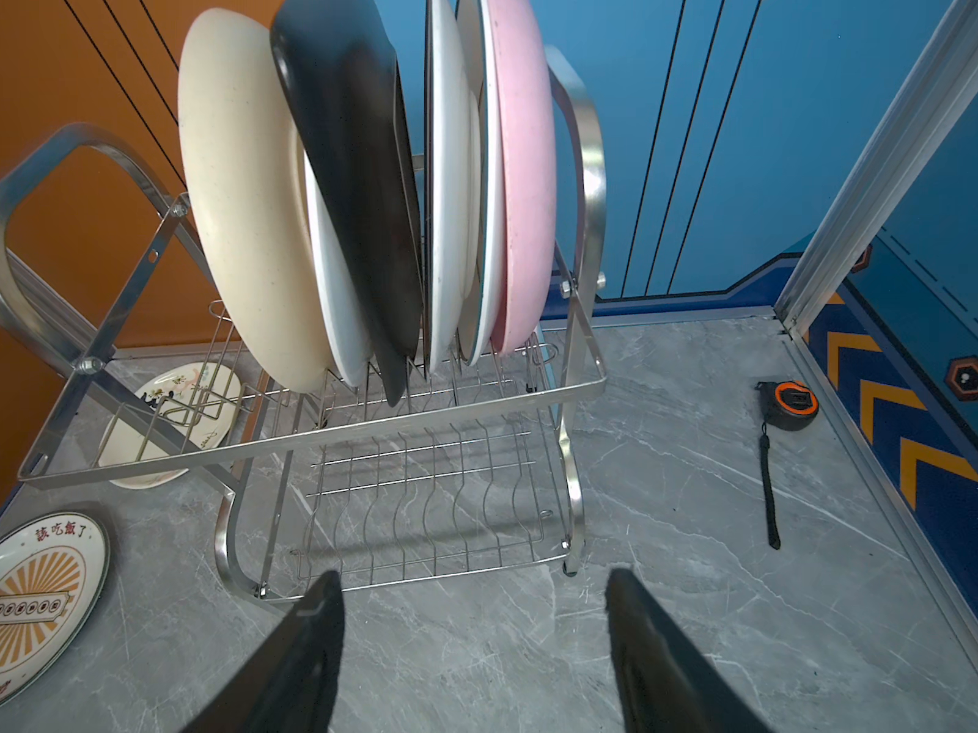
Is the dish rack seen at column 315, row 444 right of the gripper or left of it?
Left
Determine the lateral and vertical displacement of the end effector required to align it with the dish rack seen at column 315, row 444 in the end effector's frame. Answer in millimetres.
Left by 77mm / down by 42mm
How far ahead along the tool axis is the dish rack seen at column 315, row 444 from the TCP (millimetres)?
103mm
